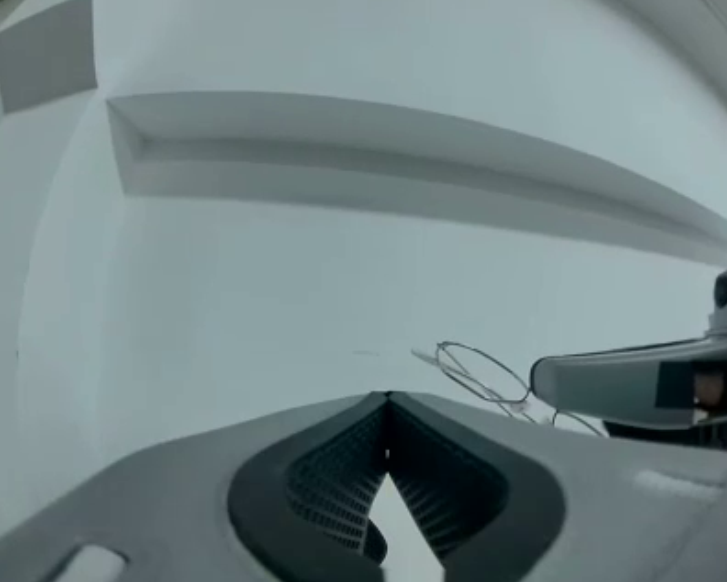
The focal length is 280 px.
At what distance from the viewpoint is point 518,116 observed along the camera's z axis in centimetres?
44.5

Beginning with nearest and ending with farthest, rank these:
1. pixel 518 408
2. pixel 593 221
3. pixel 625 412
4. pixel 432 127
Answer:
pixel 625 412 → pixel 432 127 → pixel 518 408 → pixel 593 221

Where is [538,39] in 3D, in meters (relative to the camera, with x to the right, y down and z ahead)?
(0.488, -0.713, 0.505)

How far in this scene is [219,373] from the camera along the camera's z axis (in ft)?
1.644

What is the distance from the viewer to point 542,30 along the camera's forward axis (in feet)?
1.699

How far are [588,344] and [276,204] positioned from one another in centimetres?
81.8

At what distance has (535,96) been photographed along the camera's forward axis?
1.511 feet

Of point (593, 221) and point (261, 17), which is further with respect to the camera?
point (593, 221)

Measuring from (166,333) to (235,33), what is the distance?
0.632m

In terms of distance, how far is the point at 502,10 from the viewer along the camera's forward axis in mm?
511

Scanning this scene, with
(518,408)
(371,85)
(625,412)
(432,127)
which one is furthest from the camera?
(518,408)

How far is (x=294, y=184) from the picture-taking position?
22.01 inches

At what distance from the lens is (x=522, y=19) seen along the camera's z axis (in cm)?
51.5

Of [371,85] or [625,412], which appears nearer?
[625,412]

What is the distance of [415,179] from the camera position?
0.585 m

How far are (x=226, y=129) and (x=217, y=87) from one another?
11.9cm

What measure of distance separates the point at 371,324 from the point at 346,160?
360 millimetres

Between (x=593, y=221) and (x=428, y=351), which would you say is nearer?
(x=428, y=351)

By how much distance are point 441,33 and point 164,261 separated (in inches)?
31.26

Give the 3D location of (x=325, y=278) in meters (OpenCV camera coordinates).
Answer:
(-0.074, -0.025, 0.542)

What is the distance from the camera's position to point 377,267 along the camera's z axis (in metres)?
0.554

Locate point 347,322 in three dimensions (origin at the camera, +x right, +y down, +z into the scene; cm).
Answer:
(-3.0, 6.0, 53.5)

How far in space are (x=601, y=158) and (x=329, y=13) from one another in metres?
0.718
